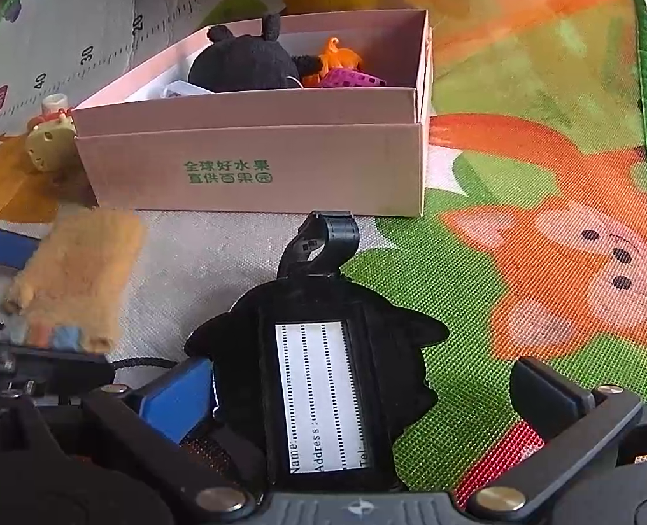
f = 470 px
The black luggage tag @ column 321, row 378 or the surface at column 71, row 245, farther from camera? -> the surface at column 71, row 245
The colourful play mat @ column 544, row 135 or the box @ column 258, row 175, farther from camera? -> the colourful play mat
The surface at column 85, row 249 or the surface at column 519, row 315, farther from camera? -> the surface at column 85, row 249
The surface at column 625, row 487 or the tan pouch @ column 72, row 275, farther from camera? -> the tan pouch @ column 72, row 275
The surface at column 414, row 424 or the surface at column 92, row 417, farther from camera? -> the surface at column 414, row 424
